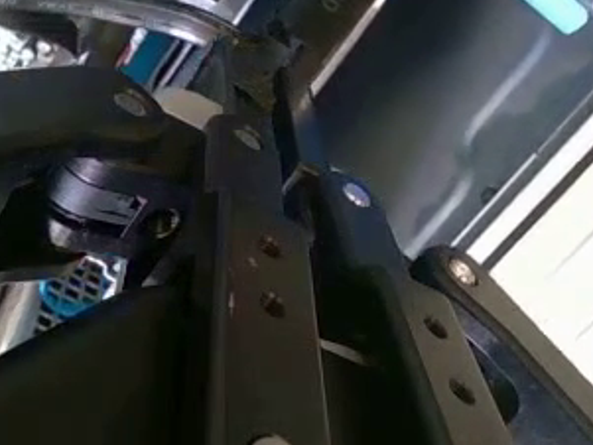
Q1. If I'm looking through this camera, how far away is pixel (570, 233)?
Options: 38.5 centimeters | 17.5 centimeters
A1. 38.5 centimeters

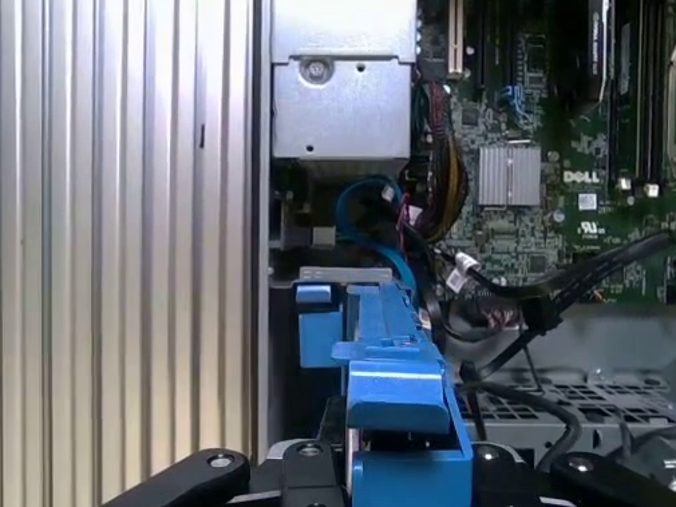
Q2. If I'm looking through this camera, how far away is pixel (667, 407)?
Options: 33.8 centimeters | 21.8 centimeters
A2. 33.8 centimeters

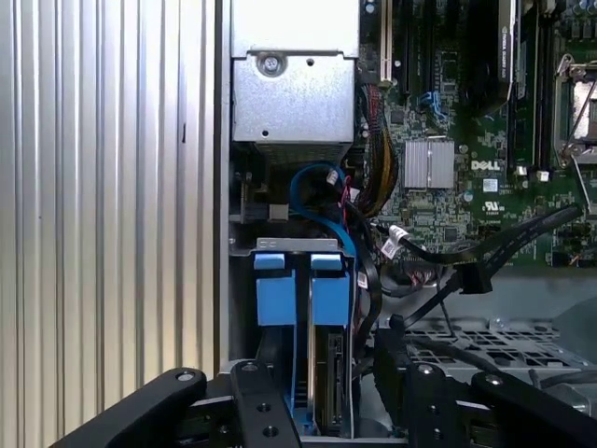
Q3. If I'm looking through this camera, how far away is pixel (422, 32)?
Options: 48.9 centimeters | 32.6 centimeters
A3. 32.6 centimeters

